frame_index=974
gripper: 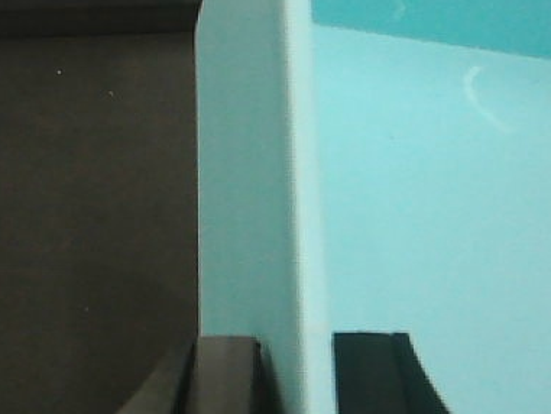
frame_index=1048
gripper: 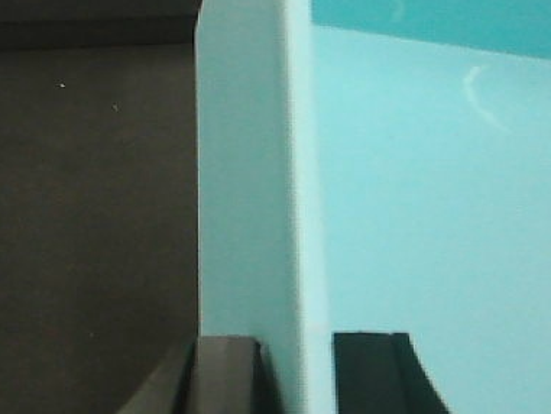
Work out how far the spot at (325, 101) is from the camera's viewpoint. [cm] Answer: 23.9 centimetres
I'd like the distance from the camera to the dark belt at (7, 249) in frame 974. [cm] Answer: 64.8 centimetres
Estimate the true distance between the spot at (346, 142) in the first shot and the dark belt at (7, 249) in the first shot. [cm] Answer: 49.5 centimetres
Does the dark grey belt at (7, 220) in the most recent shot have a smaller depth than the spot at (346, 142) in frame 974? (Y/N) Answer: N
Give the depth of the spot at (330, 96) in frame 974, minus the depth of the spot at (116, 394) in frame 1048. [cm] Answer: -32.4 centimetres
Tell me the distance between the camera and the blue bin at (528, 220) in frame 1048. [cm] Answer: 23.5 centimetres
